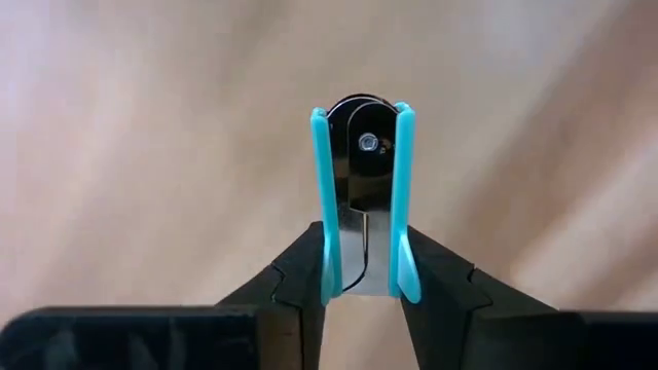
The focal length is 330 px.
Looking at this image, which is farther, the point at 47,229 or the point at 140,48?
the point at 47,229

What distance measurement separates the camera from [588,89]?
130 millimetres

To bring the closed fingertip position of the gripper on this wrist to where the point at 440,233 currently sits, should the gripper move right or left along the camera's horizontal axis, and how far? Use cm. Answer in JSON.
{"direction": "right", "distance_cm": 3.9}

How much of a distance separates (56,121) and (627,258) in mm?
268

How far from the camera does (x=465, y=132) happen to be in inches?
5.46

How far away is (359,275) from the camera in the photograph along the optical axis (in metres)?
0.10

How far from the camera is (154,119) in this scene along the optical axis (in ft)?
0.50

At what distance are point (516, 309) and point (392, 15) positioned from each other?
0.385 feet

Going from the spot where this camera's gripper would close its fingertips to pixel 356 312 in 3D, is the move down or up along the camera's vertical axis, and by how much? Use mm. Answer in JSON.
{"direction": "down", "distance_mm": 41}

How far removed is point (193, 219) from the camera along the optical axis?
160mm

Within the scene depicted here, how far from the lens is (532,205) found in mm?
142

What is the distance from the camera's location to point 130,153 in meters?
0.16

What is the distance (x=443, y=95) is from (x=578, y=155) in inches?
2.40

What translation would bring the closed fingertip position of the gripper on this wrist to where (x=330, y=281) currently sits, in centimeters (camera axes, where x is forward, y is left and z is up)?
(-1.7, 1.0, -0.7)

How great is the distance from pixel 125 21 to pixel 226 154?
0.235ft

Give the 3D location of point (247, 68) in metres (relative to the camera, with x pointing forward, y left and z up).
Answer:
(0.143, 0.036, 0.052)

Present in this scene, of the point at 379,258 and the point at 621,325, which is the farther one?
the point at 379,258

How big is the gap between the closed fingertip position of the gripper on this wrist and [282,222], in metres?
0.06

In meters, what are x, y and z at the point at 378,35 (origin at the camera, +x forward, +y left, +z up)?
(0.134, -0.019, 0.062)

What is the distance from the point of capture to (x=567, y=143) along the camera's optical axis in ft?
0.44

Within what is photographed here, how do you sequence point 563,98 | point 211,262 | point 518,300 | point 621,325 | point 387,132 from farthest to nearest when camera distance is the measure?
point 211,262
point 563,98
point 387,132
point 518,300
point 621,325

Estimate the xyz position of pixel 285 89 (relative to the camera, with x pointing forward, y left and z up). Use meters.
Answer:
(0.143, 0.020, 0.042)

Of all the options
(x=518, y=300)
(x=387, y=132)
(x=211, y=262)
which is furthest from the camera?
(x=211, y=262)

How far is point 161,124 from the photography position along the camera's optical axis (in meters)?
0.15

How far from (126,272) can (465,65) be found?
0.19 metres

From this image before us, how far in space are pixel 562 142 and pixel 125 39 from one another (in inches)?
7.55
